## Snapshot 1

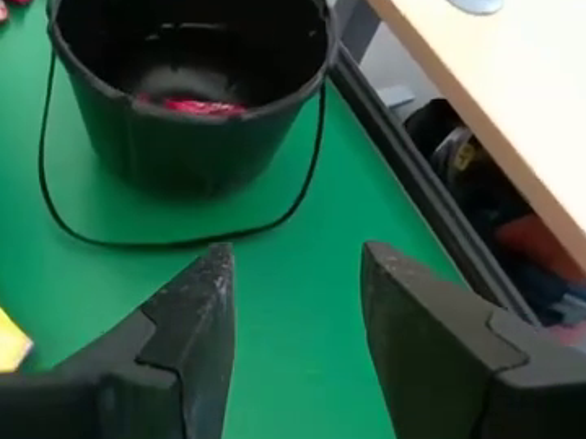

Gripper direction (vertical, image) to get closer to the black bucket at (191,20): up.
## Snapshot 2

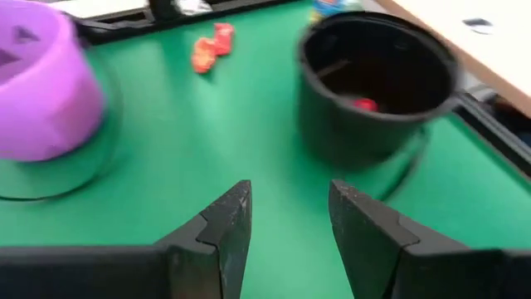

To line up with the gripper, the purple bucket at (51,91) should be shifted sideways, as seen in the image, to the right.
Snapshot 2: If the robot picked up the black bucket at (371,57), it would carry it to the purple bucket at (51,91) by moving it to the left in the frame.
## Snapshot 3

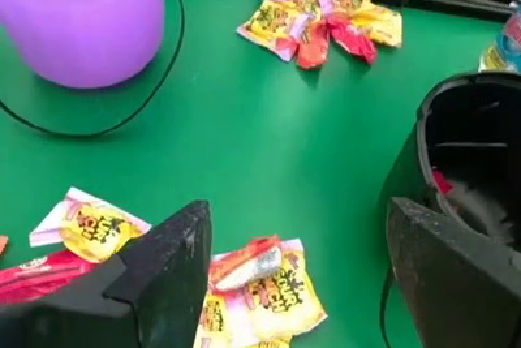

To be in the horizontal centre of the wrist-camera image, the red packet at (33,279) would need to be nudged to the right.
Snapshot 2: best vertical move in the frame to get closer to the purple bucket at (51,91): up
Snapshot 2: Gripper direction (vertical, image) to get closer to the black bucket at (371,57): up.
